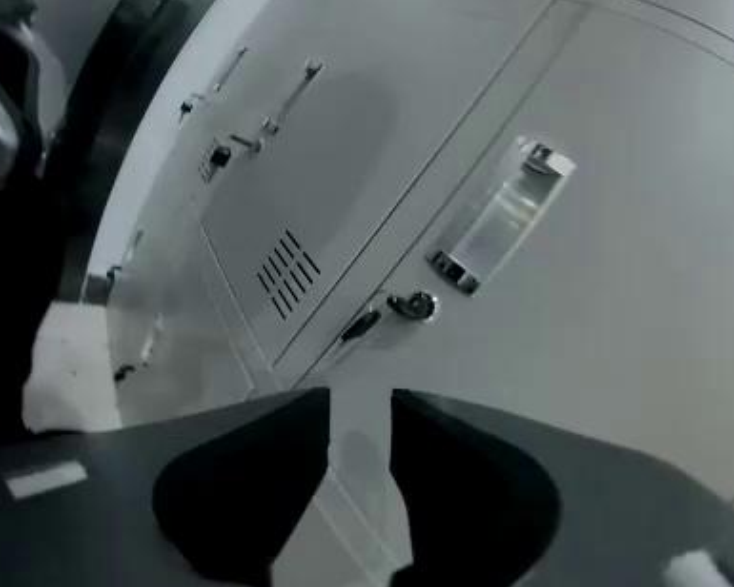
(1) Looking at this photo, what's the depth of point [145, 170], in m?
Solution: About 0.535m.
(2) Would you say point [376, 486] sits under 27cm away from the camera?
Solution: Yes.
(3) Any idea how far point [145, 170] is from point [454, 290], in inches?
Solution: About 28.7in.
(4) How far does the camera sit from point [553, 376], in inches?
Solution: About 5.8in.
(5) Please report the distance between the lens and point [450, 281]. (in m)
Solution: About 0.183m.
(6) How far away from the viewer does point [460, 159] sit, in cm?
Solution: About 18.5cm.
